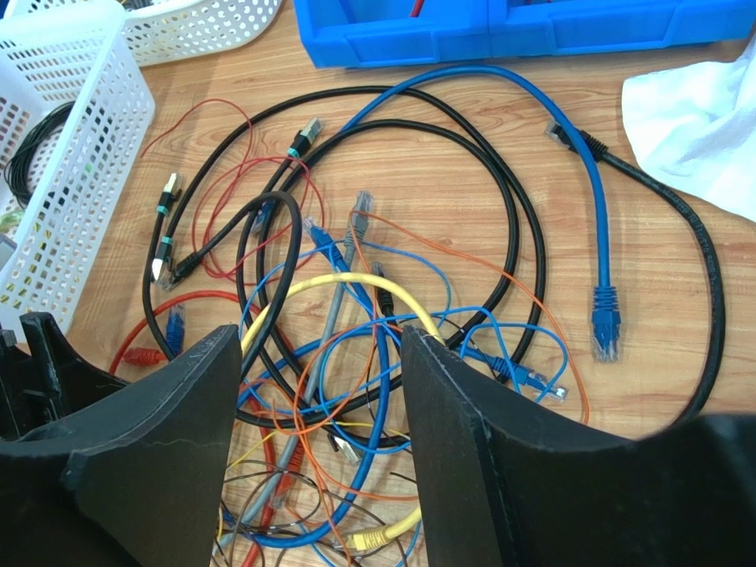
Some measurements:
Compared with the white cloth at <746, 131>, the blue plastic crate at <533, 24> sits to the left in the photo.
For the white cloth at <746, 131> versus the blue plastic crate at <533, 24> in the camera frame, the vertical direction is down.
